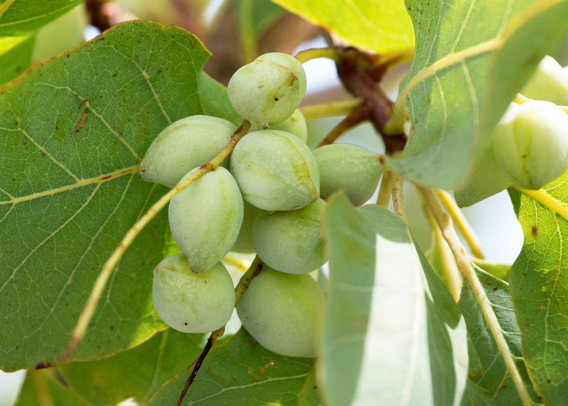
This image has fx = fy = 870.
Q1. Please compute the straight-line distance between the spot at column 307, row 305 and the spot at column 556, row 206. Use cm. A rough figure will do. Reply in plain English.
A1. Looks like 6cm.

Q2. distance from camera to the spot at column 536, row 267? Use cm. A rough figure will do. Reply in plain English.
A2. 20cm.

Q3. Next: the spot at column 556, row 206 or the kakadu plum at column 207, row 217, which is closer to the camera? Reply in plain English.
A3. The kakadu plum at column 207, row 217 is closer to the camera.

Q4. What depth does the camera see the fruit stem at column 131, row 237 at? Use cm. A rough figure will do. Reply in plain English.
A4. 15cm from the camera.

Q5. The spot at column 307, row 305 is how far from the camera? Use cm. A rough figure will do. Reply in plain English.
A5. Approximately 18cm.

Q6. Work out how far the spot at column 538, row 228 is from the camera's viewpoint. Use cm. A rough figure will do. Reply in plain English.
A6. That's 20cm.

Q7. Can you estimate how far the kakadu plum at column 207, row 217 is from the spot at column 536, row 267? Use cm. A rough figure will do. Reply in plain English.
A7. Around 8cm, point to point.

